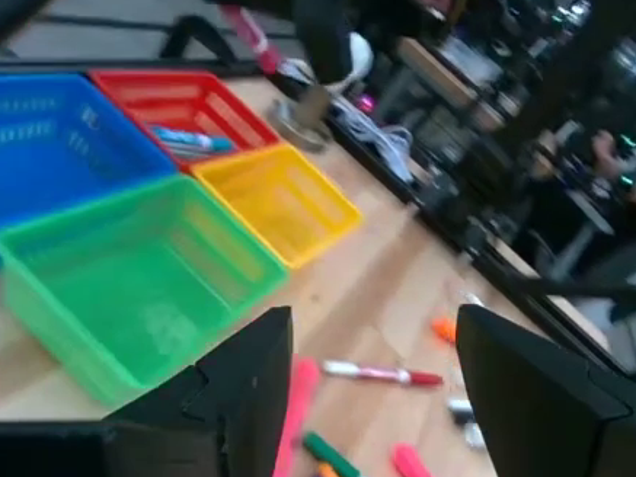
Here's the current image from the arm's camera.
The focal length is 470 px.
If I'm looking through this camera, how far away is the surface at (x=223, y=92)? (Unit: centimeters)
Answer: 50.8 centimeters
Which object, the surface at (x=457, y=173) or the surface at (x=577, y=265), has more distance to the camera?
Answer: The surface at (x=577, y=265)
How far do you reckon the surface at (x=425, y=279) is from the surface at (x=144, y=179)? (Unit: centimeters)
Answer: 37.3 centimeters
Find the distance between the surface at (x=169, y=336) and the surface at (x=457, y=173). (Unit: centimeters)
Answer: 51.1 centimeters
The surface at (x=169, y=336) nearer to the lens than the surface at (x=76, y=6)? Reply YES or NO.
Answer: YES
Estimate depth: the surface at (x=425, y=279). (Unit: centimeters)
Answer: 58.8 centimeters
